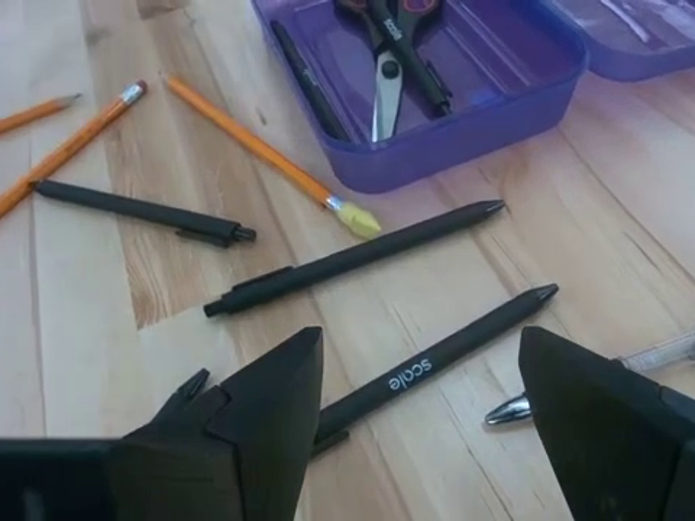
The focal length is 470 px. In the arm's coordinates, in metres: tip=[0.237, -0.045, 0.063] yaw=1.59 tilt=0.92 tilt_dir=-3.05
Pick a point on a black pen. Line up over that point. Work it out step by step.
Black pen: pixel (291, 280)
Where the gripper would land: (428, 426)
Error right in the image ≈ -0.058 m
Error up in the image ≈ 0.063 m
Image right, in the arm's axes = (cos(yaw), sin(yaw)) = (cos(1.59), sin(1.59)) = (-0.019, 1.000)
Image up, in the arm's axes = (-sin(yaw), cos(yaw)) = (-1.000, -0.019)
Move = error right · image right + error up · image up = -0.058 · (-0.019, 1.000) + 0.063 · (-1.000, -0.019) = (-0.062, -0.059) m
Target = tip + move = (0.237, -0.045) + (-0.062, -0.059) = (0.175, -0.104) m
Distance to move = √((-0.062)² + (-0.059)²) = 0.086 m
Lined up already (within 0.02 m)? 0.086 ≥ 0.02, so no
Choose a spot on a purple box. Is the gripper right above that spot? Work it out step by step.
Purple box: pixel (510, 49)
Where the gripper would land: (428, 426)
Error right in the image ≈ 0.059 m
Error up in the image ≈ 0.215 m
Image right, in the arm's axes = (cos(yaw), sin(yaw)) = (cos(1.59), sin(1.59)) = (-0.019, 1.000)
Image up, in the arm's axes = (-sin(yaw), cos(yaw)) = (-1.000, -0.019)
Move = error right · image right + error up · image up = 0.059 · (-0.019, 1.000) + 0.215 · (-1.000, -0.019) = (-0.216, 0.055) m
Target = tip + move = (0.237, -0.045) + (-0.216, 0.055) = (0.021, 0.010) m
Distance to move = √((-0.216)² + 0.055²) = 0.223 m
Lined up (within 0.02 m)? 0.223 ≥ 0.02, so no
